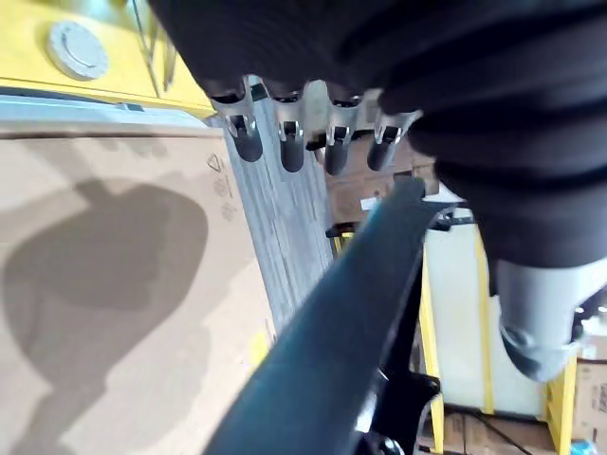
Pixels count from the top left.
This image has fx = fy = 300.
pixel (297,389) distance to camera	0.09 metres
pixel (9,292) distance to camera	0.19 metres
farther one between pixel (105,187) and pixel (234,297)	pixel (234,297)
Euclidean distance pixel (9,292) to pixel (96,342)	0.07 metres
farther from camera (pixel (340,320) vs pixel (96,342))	pixel (96,342)
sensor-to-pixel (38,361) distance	0.20 metres
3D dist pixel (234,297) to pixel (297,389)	0.31 metres
